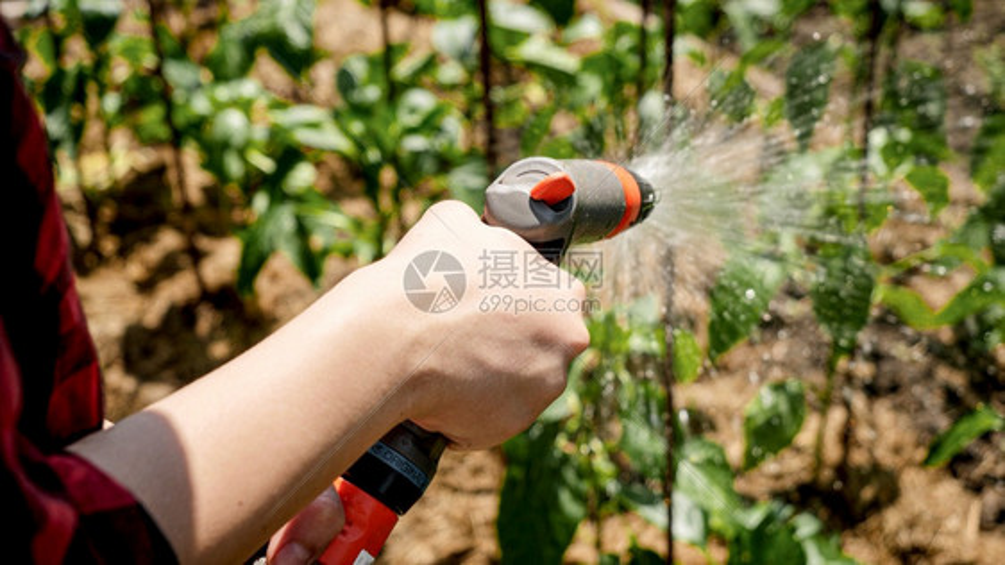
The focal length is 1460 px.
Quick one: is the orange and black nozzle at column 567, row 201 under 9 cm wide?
Yes
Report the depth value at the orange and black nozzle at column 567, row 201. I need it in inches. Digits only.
28.3
